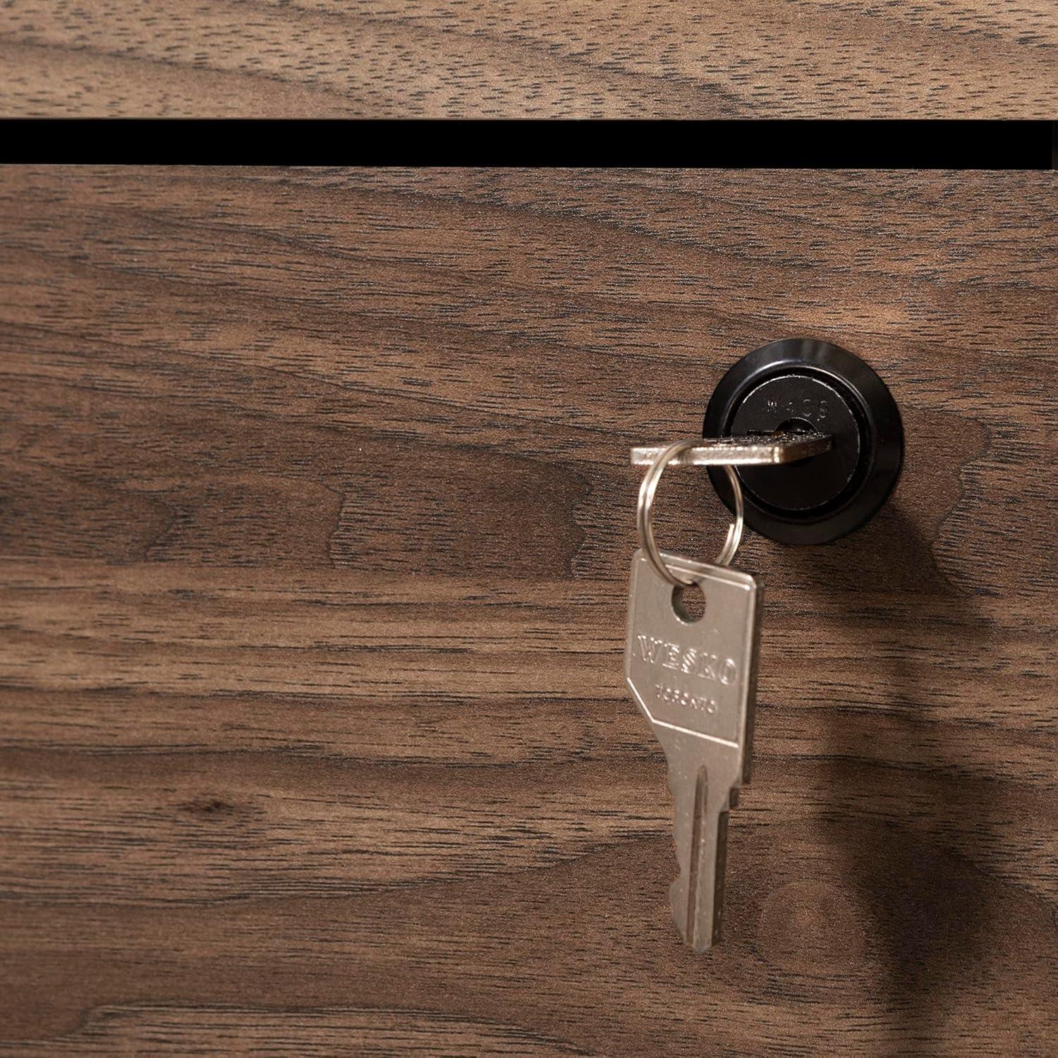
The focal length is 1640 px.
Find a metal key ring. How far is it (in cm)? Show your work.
Location: (649, 505)
Edges: (659, 453), (690, 582)
Size in pixels = sqrt((690 - 659)^2 + (582 - 453)^2) = 133 px
Physical size ≈ 1.6 cm
Distance from the camera = focal length * physical size / size in pixels = 1640 * 1.6 / 133 = 19.7 cm
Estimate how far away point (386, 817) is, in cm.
23.7
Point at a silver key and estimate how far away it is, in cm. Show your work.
Location: (698, 715)
Edges: (689, 560), (704, 947)
Size in pixels = sqrt((704 - 689)^2 + (947 - 560)^2) = 387 px
Physical size ≈ 4.8 cm
Distance from the camera = focal length * physical size / size in pixels = 1640 * 4.8 / 387 = 20.3 cm
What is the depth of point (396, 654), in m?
0.234
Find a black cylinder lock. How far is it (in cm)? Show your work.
Location: (808, 408)
Edges: (776, 343), (842, 535)
Size in pixels = sqrt((842 - 776)^2 + (535 - 343)^2) = 203 px
Physical size ≈ 2.7 cm
Distance from the camera = focal length * physical size / size in pixels = 1640 * 2.7 / 203 = 21.8 cm
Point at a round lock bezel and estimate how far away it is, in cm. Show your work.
Location: (865, 415)
Edges: (781, 341), (846, 533)
Size in pixels = sqrt((846 - 781)^2 + (533 - 341)^2) = 203 px
Physical size ≈ 2.7 cm
Distance from the camera = focal length * physical size / size in pixels = 1640 * 2.7 / 203 = 21.8 cm
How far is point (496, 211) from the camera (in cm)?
22.4
